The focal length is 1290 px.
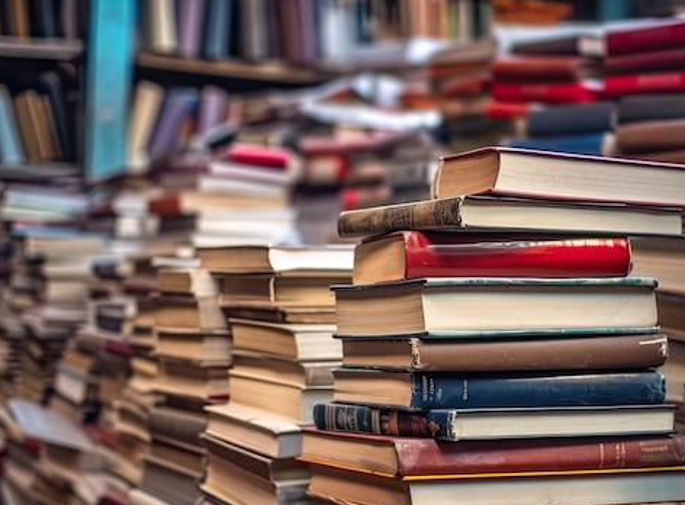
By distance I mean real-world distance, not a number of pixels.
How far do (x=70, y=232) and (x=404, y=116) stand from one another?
2.90 ft

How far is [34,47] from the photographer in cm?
426

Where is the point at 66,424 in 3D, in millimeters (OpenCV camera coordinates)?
(-490, 305, 2288)

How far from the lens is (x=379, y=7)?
4.76 m

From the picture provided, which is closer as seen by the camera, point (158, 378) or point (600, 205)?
point (600, 205)

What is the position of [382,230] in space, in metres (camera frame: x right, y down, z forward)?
(0.03, -0.02, 1.13)

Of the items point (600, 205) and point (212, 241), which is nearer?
point (600, 205)

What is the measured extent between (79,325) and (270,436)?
1.43 m

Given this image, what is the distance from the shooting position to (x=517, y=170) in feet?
3.49

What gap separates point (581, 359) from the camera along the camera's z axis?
1100mm

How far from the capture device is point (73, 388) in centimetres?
239

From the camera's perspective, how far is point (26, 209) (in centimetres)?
319

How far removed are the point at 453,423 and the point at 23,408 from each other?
1494 millimetres

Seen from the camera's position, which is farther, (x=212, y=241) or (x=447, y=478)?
(x=212, y=241)

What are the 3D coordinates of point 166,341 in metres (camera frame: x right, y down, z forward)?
(-0.23, 0.12, 1.72)

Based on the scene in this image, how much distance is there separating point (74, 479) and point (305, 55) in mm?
2713

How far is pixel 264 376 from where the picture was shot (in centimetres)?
144

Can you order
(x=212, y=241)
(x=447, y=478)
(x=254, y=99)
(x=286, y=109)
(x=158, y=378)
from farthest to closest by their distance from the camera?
(x=254, y=99), (x=286, y=109), (x=212, y=241), (x=158, y=378), (x=447, y=478)

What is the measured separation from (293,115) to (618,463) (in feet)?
7.15

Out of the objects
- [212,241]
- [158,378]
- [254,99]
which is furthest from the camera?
[254,99]

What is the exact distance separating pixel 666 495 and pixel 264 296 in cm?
51

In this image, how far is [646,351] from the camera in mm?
1122

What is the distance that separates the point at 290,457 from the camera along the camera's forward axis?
4.27 feet
